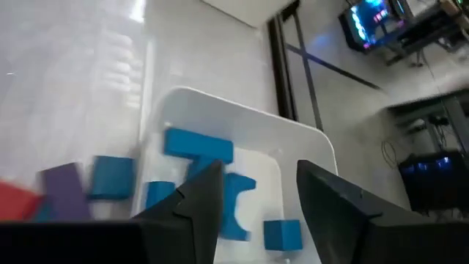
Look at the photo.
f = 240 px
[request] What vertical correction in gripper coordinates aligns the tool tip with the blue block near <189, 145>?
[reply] The gripper should go 0.044 m down.
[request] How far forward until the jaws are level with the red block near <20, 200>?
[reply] The red block near <20, 200>: 0.025 m.
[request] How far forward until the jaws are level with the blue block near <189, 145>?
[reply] The blue block near <189, 145>: 0.131 m.
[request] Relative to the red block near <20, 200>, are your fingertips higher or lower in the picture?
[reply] In the picture, the fingertips appear higher than the red block near <20, 200>.
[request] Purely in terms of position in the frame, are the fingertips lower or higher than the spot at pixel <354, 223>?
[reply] In the frame, the fingertips appear higher than the spot at pixel <354, 223>.
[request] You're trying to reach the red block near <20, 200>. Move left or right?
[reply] Confirmed: left.
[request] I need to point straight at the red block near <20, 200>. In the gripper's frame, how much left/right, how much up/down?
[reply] It's 0.141 m left and 0.034 m down.
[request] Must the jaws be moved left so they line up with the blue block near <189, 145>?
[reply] Yes
